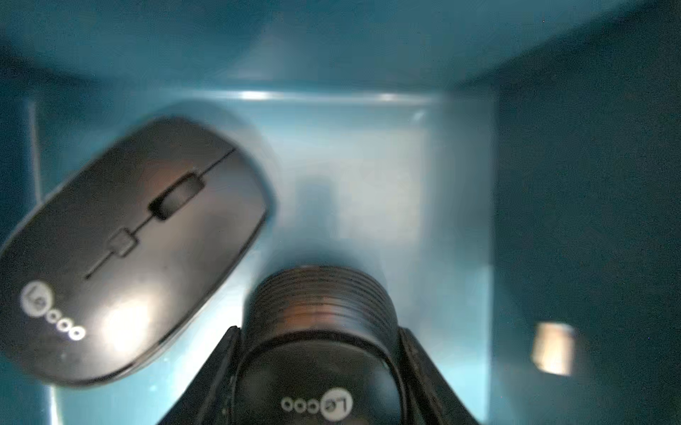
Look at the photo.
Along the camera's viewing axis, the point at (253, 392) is 7cm out.
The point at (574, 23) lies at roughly 6cm from the camera.
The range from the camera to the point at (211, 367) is 7cm.
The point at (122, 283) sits 7cm from the camera.
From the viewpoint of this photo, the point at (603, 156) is 7cm away.
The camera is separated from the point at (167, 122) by 8cm.
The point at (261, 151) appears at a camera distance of 10cm.
